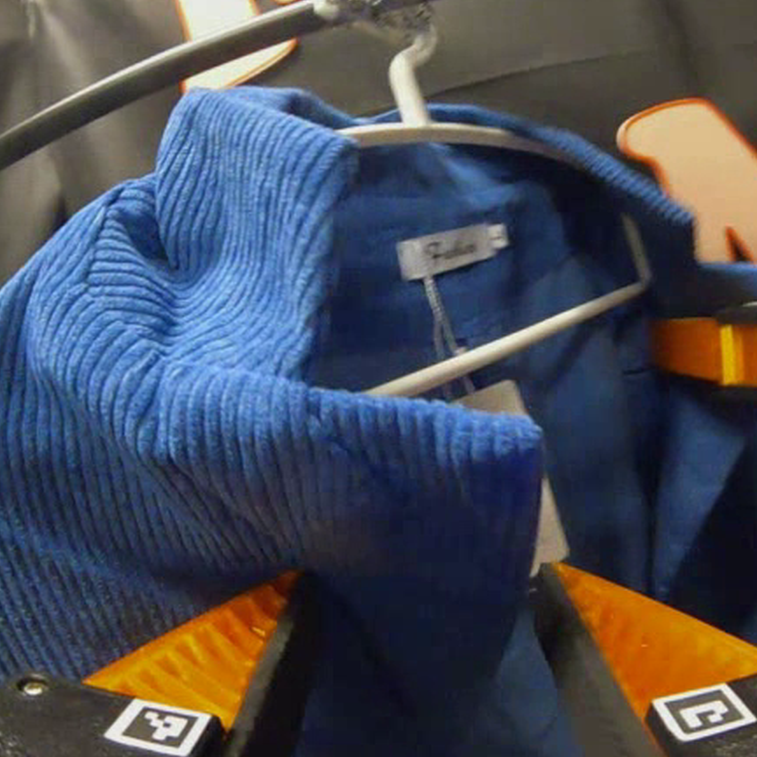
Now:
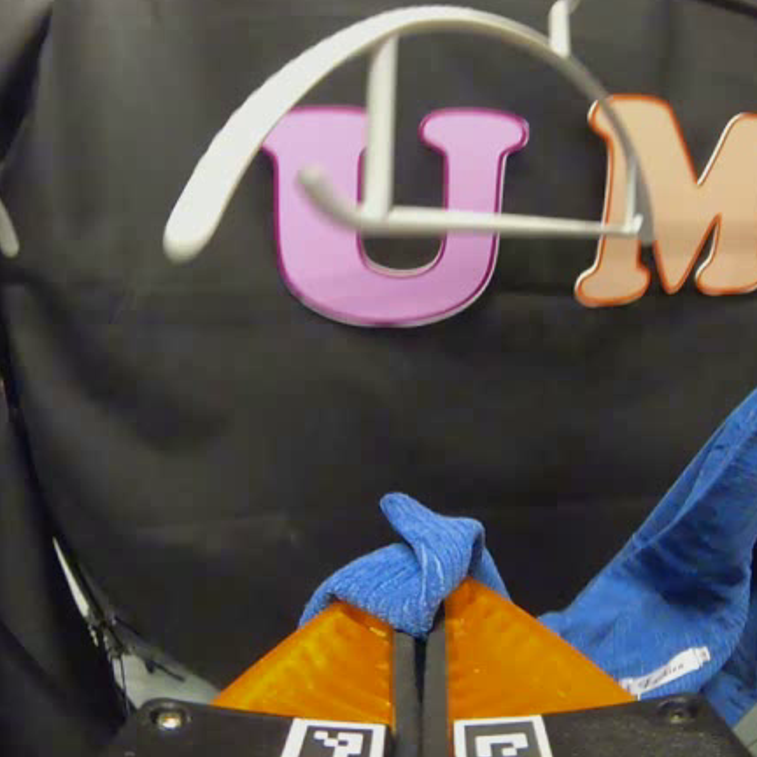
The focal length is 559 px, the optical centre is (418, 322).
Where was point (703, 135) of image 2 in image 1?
out of view
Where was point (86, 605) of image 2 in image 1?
hidden
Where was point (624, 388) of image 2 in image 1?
out of view
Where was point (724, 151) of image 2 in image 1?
out of view
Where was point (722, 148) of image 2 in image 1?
out of view
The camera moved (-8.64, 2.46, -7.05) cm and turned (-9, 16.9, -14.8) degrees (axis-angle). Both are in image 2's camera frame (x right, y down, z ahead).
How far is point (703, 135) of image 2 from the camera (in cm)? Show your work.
Same point in image 1: out of view, so can't triangulate
Estimated depth ≈ 64.2 cm
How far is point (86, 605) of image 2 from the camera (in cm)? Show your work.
Same point in image 1: hidden, so can't triangulate
Estimated depth ≈ 70.4 cm
